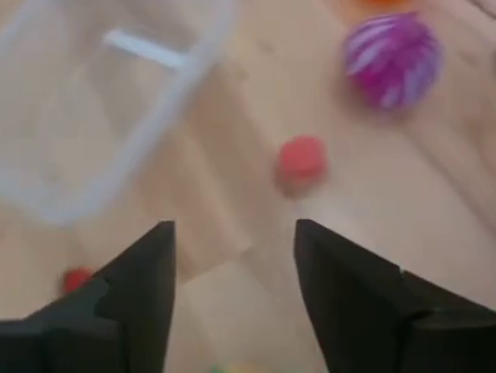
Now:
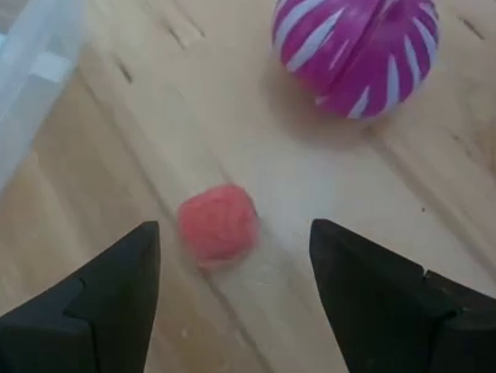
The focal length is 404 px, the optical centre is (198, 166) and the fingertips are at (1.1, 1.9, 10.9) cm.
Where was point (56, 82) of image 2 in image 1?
[202, 76]
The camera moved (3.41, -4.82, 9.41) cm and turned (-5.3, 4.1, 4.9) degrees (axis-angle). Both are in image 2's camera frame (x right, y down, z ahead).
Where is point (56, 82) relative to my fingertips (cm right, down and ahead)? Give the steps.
Same point in image 1: (202, 76)
Lens distortion: small
Corrected for the turn = (202, 76) rotated by (5.3, -4.1, -4.9) degrees = (163, 37)
Disparity in x = 163 - 56 = 107 px
Pixels from centre = 163 - 198 = -35 px
Depth = (focal length · move right - pixels from centre · move ahead) / disparity = (404 · 3.41 - (-35) · 9.41) / 107 = (1377.64 - (-329.35)) / 107 = 1706.99 / 107 = 16.0 cm
Right of the camera = (x - centre x) · depth / focal length = (56 - 198) · 16.0 / 404 = -5.6 cm
Down from the camera = (y - centre y) · depth / focal length = (82 - 166) · 16.0 / 404 = -3.3 cm
From the fingertips = (right, down, depth) - fingertips = (-5.6, -3.3, 16.0) - (1.1, 1.9, 10.9) = (-6.7, -5.2, 5.1) cm
Is that point where the fingertips would close? no
